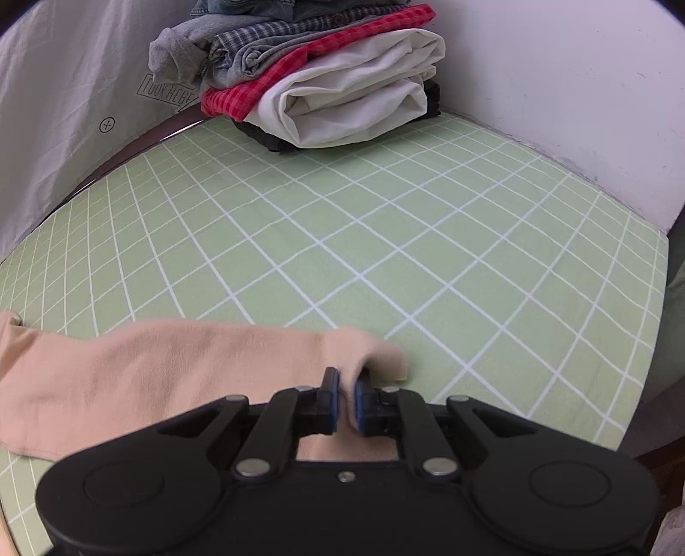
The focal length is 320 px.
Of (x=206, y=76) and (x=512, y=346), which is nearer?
(x=512, y=346)

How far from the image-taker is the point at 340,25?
10.02 inches

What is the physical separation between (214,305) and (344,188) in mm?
156

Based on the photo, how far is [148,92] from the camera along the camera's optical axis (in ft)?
1.173

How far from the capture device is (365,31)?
9.22 inches

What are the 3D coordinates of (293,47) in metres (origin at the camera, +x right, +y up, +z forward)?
(-0.053, 0.234, 0.229)

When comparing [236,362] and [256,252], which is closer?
[236,362]

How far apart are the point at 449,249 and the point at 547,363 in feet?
0.356

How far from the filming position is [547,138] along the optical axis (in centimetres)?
31.9

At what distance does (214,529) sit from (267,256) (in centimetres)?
20.9

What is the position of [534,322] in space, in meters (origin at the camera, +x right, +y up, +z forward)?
(0.120, -0.016, 0.183)

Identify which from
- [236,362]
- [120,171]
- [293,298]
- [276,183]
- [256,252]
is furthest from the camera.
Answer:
[120,171]

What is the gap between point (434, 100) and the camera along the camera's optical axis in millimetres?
357

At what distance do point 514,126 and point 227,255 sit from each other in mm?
394

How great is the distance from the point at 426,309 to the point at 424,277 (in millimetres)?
27

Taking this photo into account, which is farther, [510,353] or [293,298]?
[293,298]

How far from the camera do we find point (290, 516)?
4.3 cm

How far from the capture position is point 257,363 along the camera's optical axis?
0.157 meters

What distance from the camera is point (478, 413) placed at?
0.258 ft

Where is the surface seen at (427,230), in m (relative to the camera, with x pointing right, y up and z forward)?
(0.060, 0.052, 0.240)

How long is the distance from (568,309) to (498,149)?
243 mm

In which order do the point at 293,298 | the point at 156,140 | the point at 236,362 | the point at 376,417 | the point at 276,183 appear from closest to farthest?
1. the point at 376,417
2. the point at 236,362
3. the point at 293,298
4. the point at 276,183
5. the point at 156,140

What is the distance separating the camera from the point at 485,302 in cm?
19.5
